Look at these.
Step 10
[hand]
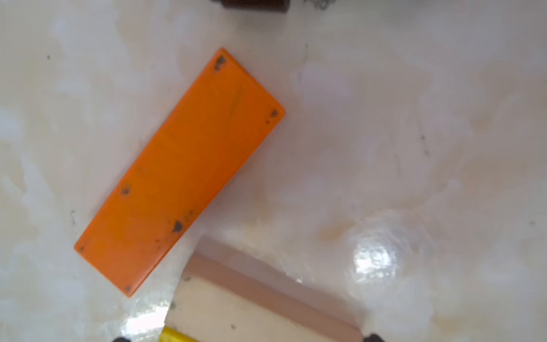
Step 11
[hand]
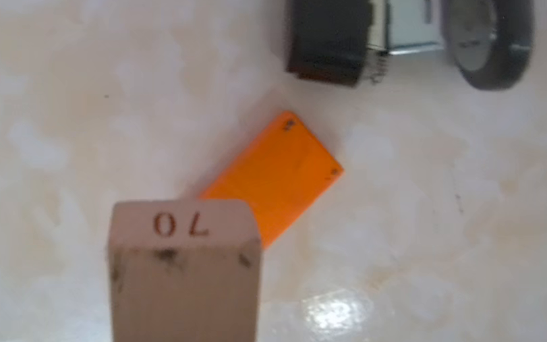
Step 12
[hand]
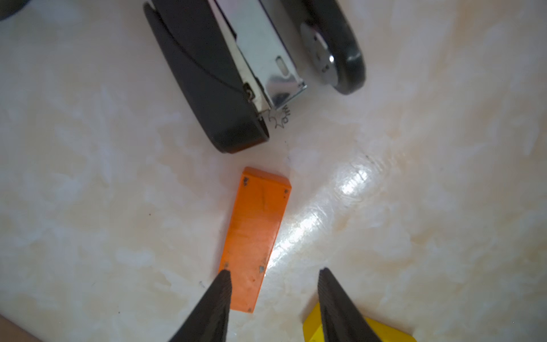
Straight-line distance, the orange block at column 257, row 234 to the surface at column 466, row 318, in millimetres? 185 millimeters
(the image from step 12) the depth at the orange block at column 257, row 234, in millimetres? 113 millimeters
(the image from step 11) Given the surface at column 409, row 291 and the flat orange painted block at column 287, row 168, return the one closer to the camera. the flat orange painted block at column 287, row 168
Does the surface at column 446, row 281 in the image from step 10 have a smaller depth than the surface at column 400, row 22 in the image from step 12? no
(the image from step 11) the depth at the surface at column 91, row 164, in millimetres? 171 millimeters
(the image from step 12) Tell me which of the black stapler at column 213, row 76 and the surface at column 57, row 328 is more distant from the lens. the surface at column 57, row 328
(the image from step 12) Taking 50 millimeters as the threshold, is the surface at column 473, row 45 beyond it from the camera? yes
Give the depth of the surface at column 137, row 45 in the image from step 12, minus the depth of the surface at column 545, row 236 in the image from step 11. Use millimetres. -107 millimeters
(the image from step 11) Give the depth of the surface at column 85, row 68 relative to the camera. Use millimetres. 165 millimeters
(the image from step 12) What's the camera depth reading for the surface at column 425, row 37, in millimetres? 100 millimeters
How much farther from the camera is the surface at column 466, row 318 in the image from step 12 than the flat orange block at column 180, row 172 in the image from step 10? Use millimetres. 47 millimeters
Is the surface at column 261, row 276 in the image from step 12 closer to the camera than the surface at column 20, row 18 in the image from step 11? yes
